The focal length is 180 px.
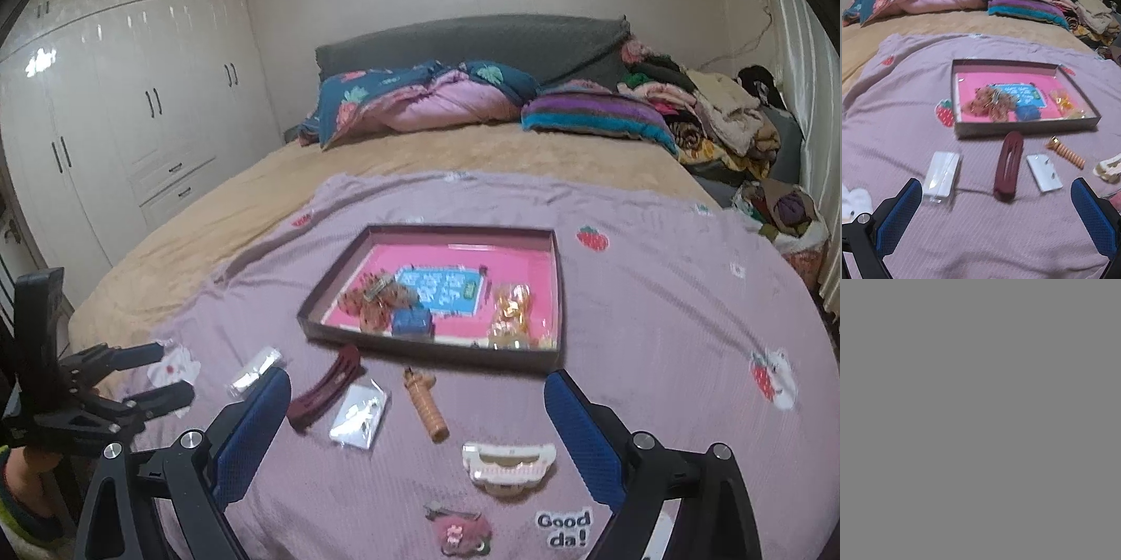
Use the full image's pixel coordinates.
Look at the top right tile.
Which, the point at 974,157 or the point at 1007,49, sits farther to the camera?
the point at 1007,49

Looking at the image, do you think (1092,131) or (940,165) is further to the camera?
(1092,131)

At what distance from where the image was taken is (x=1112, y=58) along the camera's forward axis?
124.3 centimetres

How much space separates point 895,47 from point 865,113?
0.314 metres

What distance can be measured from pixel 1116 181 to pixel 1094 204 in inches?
10.69

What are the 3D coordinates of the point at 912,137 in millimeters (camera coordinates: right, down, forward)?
(-116, -2, 295)

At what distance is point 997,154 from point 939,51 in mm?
398

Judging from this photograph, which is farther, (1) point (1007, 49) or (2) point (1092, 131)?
(1) point (1007, 49)

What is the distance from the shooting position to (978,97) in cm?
34.7

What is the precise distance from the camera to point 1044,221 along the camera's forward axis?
22.0cm

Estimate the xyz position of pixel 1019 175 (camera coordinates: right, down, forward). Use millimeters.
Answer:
(57, 53, 267)

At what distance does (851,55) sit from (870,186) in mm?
623

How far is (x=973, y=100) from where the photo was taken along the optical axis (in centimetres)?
34.2

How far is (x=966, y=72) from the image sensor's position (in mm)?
450

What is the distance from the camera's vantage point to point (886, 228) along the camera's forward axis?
0.069m

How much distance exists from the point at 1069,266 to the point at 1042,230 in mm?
66

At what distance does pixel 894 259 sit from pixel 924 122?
0.230 metres

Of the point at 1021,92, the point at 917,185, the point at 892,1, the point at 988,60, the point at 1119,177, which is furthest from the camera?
the point at 892,1

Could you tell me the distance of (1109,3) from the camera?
4.234ft

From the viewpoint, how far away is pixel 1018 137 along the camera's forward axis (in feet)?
0.942

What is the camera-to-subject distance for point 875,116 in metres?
0.318

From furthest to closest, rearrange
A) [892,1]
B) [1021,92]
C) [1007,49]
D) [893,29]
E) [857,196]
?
[892,1], [893,29], [1007,49], [1021,92], [857,196]

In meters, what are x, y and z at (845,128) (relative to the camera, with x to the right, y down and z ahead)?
(-0.269, -0.018, 0.288)
